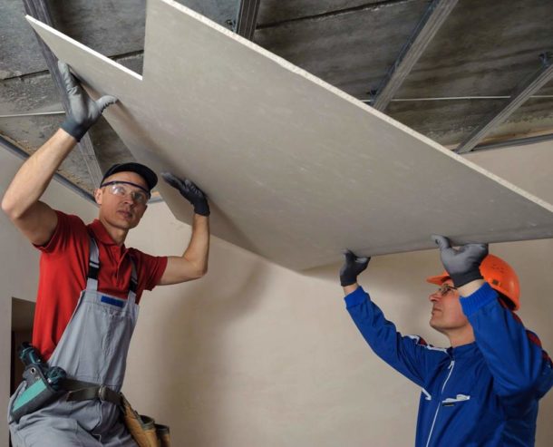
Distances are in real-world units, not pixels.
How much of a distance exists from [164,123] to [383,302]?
1986mm

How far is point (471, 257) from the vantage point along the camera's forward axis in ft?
6.71

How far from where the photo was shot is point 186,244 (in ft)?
11.8

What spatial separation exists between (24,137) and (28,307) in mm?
931

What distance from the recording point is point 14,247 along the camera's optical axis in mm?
2920

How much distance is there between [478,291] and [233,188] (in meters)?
1.05

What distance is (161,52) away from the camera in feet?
5.04

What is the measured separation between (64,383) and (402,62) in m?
1.85

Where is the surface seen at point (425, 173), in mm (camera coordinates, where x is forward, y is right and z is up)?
(1655, 425, 142)

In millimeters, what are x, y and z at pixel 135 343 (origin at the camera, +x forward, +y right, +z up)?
(3461, -840, -713)

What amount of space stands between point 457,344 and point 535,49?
138 centimetres

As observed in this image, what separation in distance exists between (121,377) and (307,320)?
1.49 m

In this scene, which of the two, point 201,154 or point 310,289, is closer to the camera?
point 201,154

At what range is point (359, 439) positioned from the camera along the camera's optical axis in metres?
3.32

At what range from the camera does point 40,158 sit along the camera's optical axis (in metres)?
1.93

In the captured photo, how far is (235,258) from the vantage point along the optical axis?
3.59 m

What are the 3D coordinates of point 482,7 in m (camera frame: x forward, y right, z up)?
(2.31, 0.82, 0.86)

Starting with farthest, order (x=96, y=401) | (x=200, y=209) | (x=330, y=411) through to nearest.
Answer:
(x=330, y=411), (x=200, y=209), (x=96, y=401)

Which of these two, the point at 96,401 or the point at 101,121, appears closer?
the point at 96,401

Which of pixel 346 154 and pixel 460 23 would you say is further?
pixel 460 23

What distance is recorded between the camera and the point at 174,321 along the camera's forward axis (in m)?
3.50

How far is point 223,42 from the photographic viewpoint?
1364 mm

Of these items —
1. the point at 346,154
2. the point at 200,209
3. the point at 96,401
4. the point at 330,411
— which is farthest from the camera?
the point at 330,411
